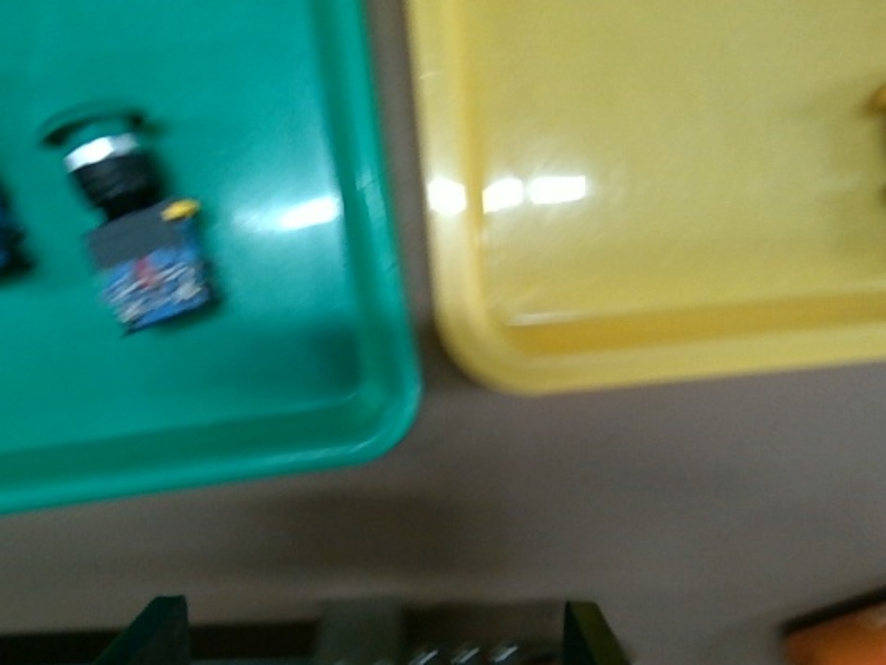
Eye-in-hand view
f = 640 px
Operator: How far from the tips of my gripper is the orange cylinder? A rough figure will do.
Robot: That's about 23 centimeters.
